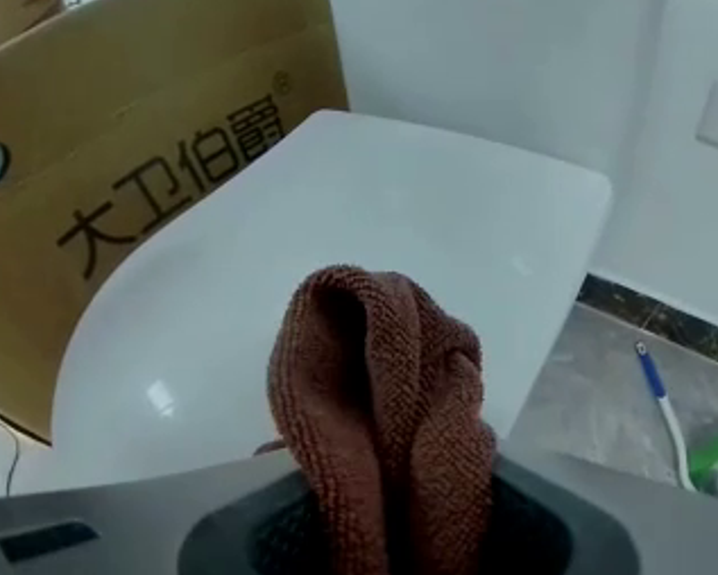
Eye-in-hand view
[request] Please compare the spot at pixel (386,426) and the spot at pixel (707,78) and say which is nearer to the camera.
A) the spot at pixel (707,78)
B) the spot at pixel (386,426)
[reply] B
[request] Depth of the spot at pixel (243,313) from the viewer?
A) 400 millimetres
B) 255 millimetres
[reply] B
[request] Please tell me the depth of the spot at pixel (112,141) as seen from the camera.
A) 233 millimetres
B) 499 millimetres
C) 341 millimetres
D) 731 millimetres
[reply] C
[request] What's the straight distance from the spot at pixel (243,313) over to the spot at pixel (707,78)?
A) 170 millimetres
B) 312 millimetres
C) 572 millimetres
[reply] C
[request] Find the distance between the spot at pixel (610,50) and the camera.
A) 182 millimetres
B) 347 millimetres
[reply] A
[request] Does the camera see the spot at pixel (698,28) at a greater distance than the spot at pixel (610,3)?
A) No
B) Yes
[reply] B
